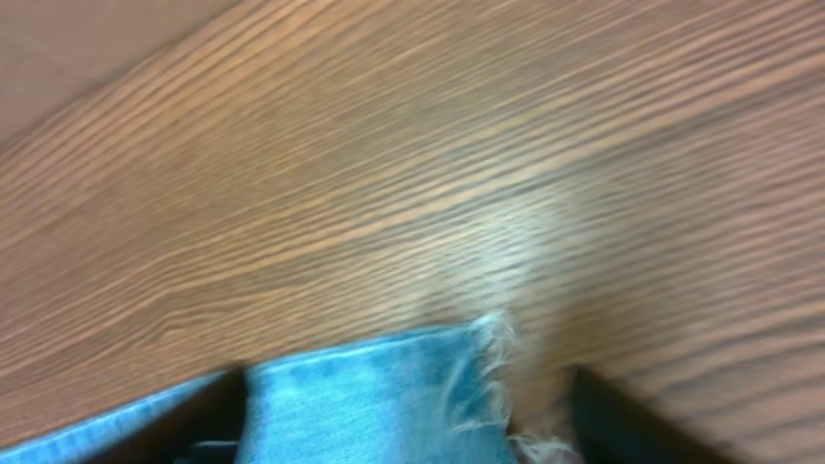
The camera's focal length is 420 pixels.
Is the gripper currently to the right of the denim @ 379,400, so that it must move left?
yep

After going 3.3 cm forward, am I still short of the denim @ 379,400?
yep

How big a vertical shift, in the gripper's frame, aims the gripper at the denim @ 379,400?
down by 8.1 cm

